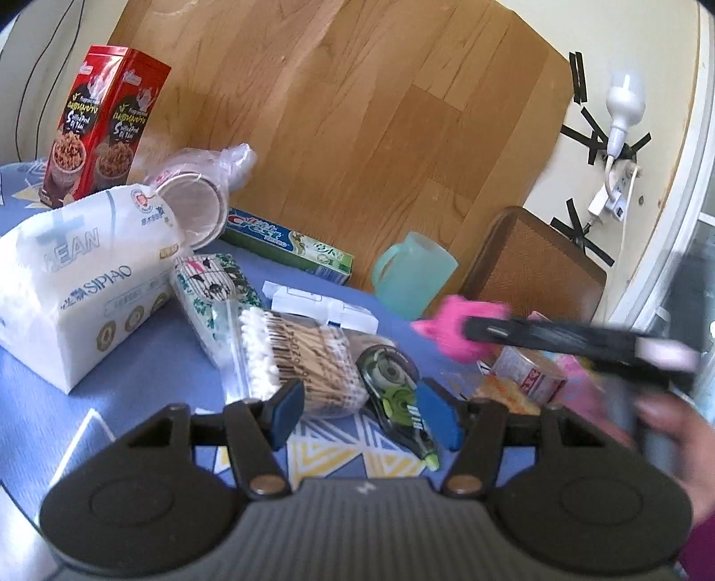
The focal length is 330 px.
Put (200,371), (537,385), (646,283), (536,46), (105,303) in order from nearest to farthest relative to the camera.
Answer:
(105,303) < (200,371) < (537,385) < (536,46) < (646,283)

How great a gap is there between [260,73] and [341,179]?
209 mm

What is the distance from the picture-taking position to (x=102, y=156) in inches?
9.38

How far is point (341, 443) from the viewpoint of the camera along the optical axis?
17.7 centimetres

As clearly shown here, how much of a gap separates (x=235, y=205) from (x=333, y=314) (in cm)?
32.0

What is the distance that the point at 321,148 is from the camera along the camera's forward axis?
17.19 inches

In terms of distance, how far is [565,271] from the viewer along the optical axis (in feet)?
1.796

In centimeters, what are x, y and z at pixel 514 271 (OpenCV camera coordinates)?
(25.6, -5.3, 52.5)

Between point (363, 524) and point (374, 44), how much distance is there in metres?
0.524

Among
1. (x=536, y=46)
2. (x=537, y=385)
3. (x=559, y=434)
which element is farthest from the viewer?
(x=536, y=46)

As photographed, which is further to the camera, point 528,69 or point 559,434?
point 528,69

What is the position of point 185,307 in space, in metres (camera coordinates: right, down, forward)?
(-0.115, 0.004, 0.186)

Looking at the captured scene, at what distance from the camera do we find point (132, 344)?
158 mm

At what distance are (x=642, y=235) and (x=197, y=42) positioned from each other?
99.3 centimetres

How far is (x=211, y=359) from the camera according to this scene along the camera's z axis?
0.596ft

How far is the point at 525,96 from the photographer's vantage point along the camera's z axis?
1.378ft

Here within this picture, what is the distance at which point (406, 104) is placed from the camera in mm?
419

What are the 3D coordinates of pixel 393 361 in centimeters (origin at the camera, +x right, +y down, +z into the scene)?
(2.0, 4.3, 23.5)

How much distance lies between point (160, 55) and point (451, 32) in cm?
45.2

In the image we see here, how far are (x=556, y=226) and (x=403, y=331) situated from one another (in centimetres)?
39.6

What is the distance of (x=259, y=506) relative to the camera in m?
0.050

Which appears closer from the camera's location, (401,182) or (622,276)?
(401,182)

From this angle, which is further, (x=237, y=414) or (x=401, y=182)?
(x=401, y=182)
